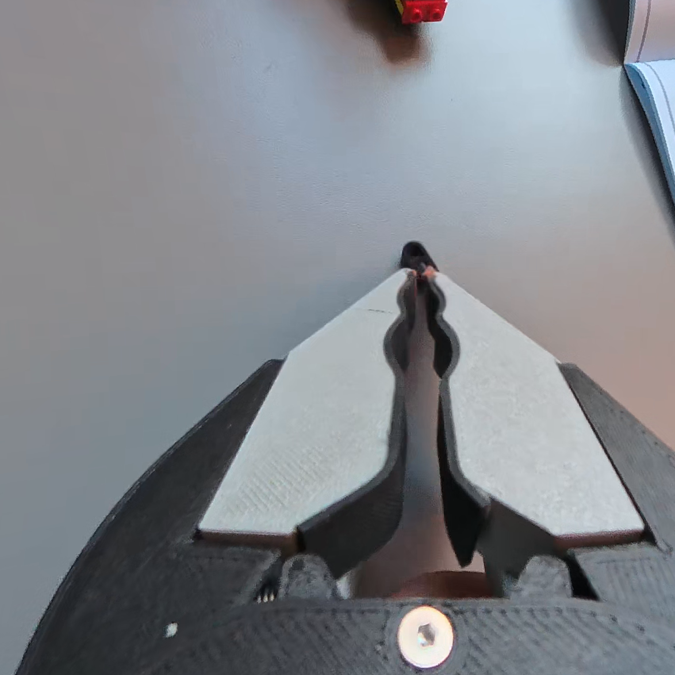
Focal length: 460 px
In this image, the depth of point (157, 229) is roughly 16 centimeters.
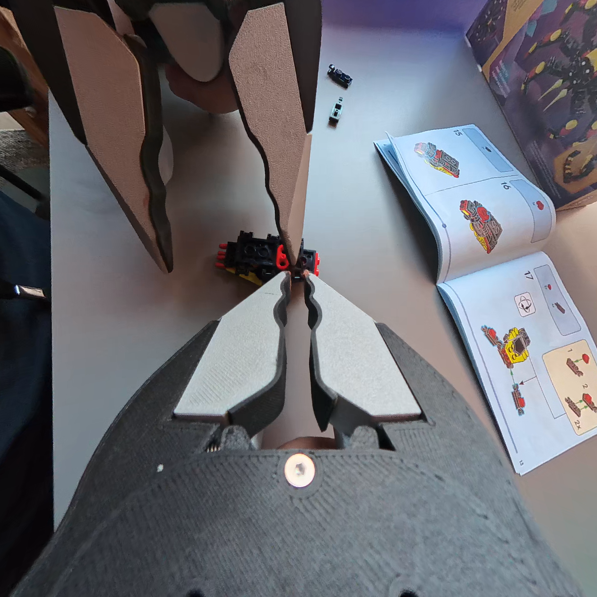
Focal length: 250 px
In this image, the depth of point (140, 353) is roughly 15 centimeters.
